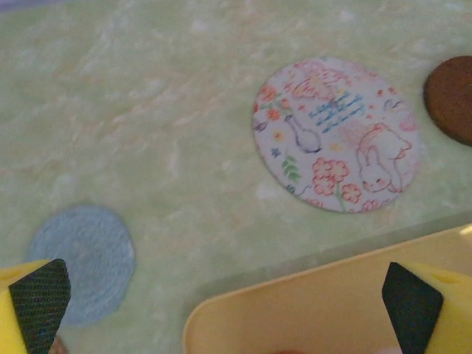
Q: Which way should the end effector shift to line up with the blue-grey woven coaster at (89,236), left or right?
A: For the blue-grey woven coaster at (89,236), it's left.
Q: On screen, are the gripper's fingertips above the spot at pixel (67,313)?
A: Yes.
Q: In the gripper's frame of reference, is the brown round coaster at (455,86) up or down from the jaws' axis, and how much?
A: The up/down move of the end effector in its own frame that lines it up with the brown round coaster at (455,86) is 36 mm down.
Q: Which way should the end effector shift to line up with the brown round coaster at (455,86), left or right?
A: For the brown round coaster at (455,86), it's right.
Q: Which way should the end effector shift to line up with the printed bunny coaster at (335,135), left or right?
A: For the printed bunny coaster at (335,135), it's right.
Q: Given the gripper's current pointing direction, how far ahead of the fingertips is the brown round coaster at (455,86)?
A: Something like 286 mm.
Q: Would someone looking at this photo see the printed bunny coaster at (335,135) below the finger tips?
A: No.
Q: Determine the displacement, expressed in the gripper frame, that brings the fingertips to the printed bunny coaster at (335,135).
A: The hand-frame displacement from the fingertips to the printed bunny coaster at (335,135) is 117 mm to the right, 79 mm down and 249 mm forward.
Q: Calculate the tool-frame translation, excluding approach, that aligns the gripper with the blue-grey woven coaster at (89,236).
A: The gripper should go 132 mm to the left and 149 mm down.
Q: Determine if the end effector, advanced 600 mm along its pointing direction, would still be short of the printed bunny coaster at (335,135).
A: no
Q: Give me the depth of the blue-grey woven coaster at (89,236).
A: 314 mm, roughly.
